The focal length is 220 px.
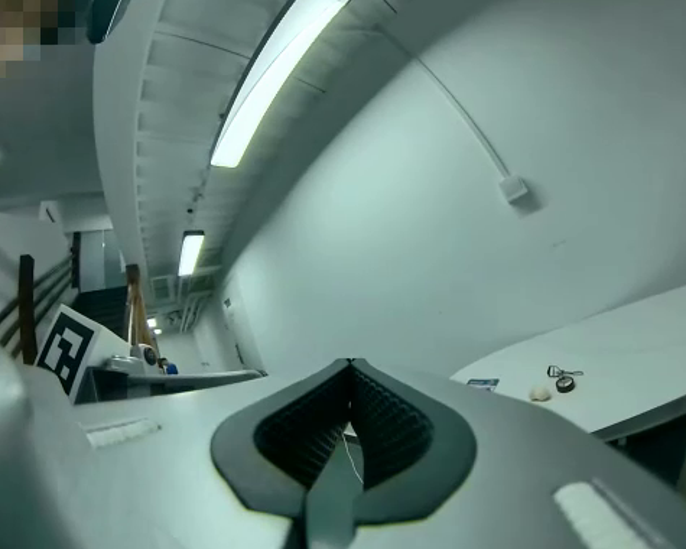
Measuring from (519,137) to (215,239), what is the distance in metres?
3.194

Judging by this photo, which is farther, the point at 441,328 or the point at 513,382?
the point at 441,328

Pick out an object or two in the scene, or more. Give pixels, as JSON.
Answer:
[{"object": "ring", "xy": [562, 382]}]

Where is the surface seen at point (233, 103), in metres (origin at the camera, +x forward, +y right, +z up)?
(0.806, -0.536, 0.800)

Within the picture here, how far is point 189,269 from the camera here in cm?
249.3

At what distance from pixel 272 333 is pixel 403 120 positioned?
2233 millimetres

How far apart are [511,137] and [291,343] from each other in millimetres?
2169

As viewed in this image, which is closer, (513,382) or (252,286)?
(513,382)

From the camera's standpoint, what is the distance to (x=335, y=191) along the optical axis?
4.202 ft

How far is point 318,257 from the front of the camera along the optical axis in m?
1.512

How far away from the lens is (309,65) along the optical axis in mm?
1001

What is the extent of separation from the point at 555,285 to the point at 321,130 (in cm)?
152.9

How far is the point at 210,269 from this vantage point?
3.155 metres

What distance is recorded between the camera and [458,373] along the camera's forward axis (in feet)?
2.468

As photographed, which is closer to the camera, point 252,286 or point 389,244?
point 389,244

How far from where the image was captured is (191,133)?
3.876ft

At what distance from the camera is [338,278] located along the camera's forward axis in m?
1.406

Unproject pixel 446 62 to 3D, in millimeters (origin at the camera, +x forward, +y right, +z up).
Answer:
(658, 457, 942)
